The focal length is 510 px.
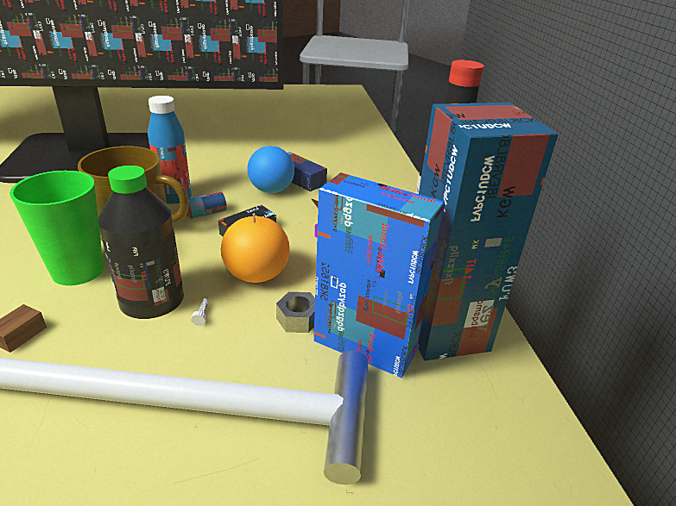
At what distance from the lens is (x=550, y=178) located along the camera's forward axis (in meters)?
0.868

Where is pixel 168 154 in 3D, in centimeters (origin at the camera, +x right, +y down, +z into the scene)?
(-21.8, -12.7, 65.7)

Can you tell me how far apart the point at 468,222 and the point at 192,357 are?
0.272 m

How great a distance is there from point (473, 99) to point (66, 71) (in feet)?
1.883

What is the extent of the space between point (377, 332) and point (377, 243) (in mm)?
90

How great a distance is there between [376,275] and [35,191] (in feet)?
1.215

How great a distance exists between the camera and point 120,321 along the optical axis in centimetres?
50.1

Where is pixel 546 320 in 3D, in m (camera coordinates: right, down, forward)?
(0.369, 0.119, 0.899)

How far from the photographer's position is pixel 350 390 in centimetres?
41.0

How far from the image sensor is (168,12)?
0.696m

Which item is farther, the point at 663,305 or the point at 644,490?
the point at 644,490

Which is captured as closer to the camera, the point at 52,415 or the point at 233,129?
the point at 52,415

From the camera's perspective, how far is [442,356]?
479mm

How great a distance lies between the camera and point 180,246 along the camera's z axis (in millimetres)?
613

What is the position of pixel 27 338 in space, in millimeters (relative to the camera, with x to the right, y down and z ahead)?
(-287, 79, 472)

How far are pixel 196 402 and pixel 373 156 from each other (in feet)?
1.861

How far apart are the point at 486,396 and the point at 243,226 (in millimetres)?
289

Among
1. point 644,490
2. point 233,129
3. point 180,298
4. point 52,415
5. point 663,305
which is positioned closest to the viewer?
point 52,415

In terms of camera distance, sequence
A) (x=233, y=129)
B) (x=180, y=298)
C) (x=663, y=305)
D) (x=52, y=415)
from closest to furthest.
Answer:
1. (x=52, y=415)
2. (x=180, y=298)
3. (x=663, y=305)
4. (x=233, y=129)

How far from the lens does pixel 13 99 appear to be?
100.3 cm

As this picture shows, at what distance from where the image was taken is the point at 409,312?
41.6 cm

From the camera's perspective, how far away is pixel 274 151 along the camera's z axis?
0.700 m
